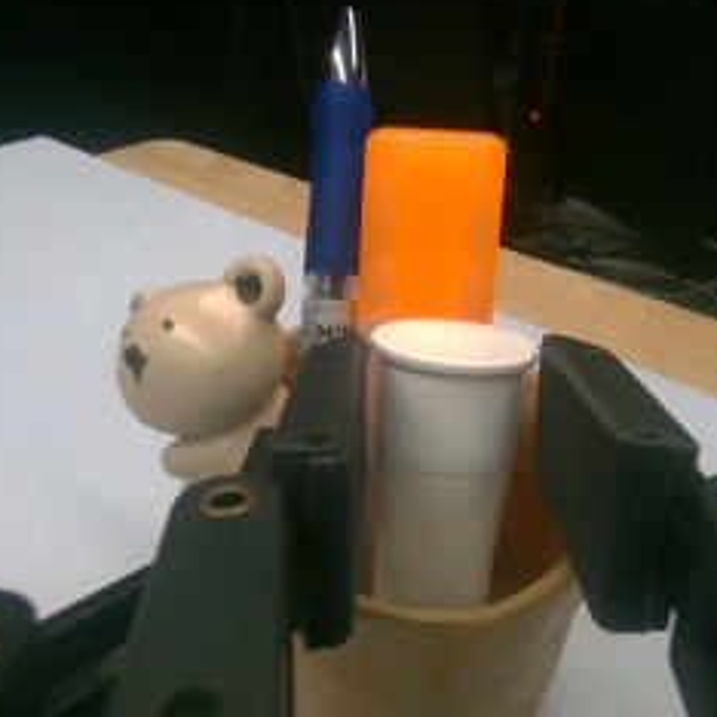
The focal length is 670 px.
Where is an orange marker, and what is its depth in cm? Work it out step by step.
Pixel: (436, 225)
Endpoints: (363, 225), (498, 232)
Apparent size = √((498 - 363)² + (232 - 225)²) = 135 px
Physical size ≈ 2.5 cm
Depth = focal length · physical size / apparent size = 670 · 2.5 / 135 = 12.4 cm
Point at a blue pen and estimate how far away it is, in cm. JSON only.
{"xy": [335, 212], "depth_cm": 12.9}
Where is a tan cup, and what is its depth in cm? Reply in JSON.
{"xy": [455, 638], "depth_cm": 8.8}
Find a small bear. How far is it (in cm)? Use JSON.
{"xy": [200, 356], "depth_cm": 9.6}
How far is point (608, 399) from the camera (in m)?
0.07
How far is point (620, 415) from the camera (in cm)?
7.1
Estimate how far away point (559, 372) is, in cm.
8.1
